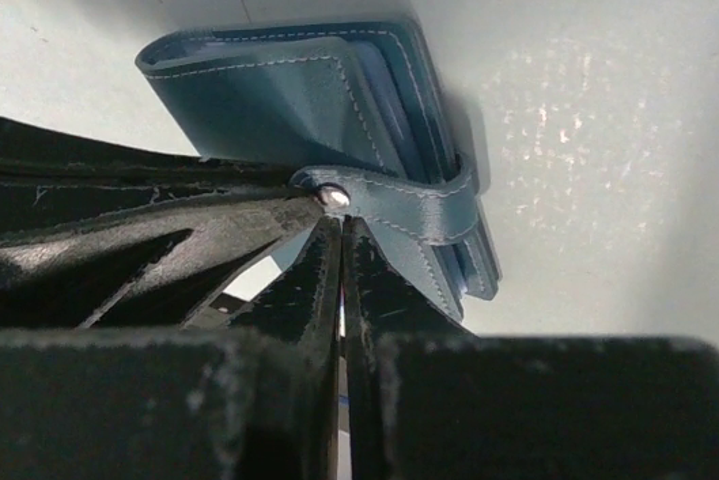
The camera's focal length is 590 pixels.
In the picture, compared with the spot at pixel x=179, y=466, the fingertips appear higher.
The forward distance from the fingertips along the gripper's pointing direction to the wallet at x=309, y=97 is 1.4 centimetres.
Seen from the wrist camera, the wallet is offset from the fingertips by 0.8 centimetres left.
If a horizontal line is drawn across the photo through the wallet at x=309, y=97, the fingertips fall below it.
